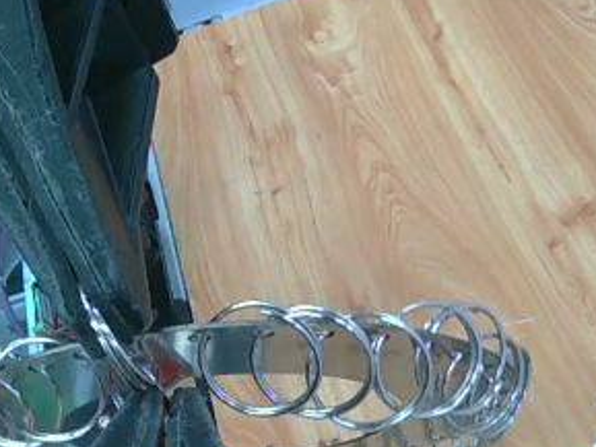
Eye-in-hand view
the spot at (477, 299) depth estimate:
56.3cm
the spot at (537, 270) depth value:
56.8cm
the spot at (182, 136) depth value:
70.0cm
the spot at (586, 312)/the spot at (401, 161) farther from lens:
the spot at (401, 161)
excess range of the spot at (475, 116) relative to the spot at (21, 7):
52.6cm
